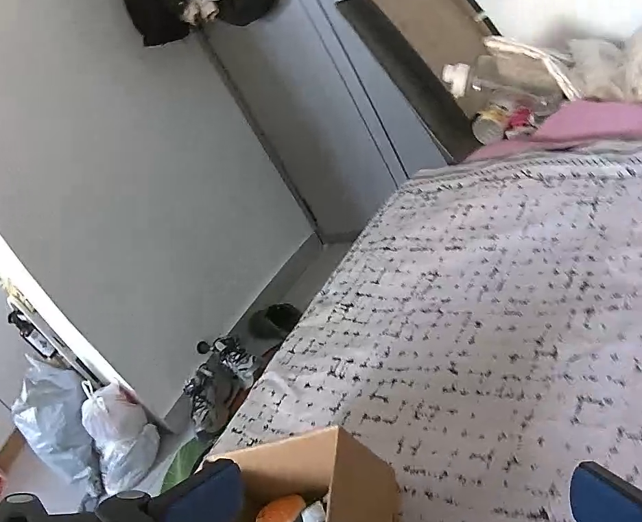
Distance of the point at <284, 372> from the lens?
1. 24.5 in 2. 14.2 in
1.
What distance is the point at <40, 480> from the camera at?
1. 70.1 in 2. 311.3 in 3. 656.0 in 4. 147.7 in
1.
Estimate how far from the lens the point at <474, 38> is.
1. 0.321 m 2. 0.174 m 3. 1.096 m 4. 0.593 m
3.
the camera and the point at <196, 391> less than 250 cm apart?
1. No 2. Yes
2.
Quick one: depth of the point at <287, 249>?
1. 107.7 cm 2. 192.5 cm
2.
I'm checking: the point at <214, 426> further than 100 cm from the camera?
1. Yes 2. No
1.
